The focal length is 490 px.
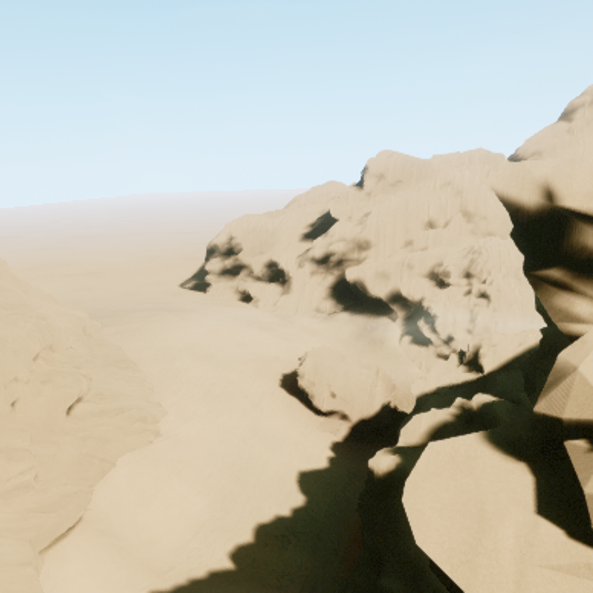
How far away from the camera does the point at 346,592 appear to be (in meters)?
21.2

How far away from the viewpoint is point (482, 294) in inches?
2495

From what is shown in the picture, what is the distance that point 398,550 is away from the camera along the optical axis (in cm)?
1991

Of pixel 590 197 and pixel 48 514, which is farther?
pixel 48 514

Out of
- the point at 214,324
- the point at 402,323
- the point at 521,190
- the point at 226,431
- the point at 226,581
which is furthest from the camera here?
the point at 402,323

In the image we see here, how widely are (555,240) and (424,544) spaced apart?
4.24m

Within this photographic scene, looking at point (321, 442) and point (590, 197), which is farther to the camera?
point (321, 442)

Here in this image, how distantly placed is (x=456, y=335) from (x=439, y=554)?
190ft

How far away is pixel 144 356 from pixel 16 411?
24.3 metres

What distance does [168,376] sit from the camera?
46.1 metres

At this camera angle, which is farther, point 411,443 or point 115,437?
point 115,437

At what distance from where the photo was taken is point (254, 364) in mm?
52817

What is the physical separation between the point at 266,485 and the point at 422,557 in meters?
17.9

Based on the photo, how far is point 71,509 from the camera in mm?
22780

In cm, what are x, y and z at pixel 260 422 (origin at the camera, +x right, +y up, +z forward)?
(-330, -1104, 4202)

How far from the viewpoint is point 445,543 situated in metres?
4.95

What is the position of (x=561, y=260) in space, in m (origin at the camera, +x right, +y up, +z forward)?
(3.40, 0.44, 6.83)

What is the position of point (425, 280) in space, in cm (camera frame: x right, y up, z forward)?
(1786, 205, 7222)

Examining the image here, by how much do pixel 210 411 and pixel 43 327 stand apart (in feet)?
55.0

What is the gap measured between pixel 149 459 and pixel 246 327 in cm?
3473

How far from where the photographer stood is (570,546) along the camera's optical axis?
15.5 feet

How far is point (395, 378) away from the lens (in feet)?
189

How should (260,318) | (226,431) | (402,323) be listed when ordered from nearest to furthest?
1. (226,431)
2. (402,323)
3. (260,318)
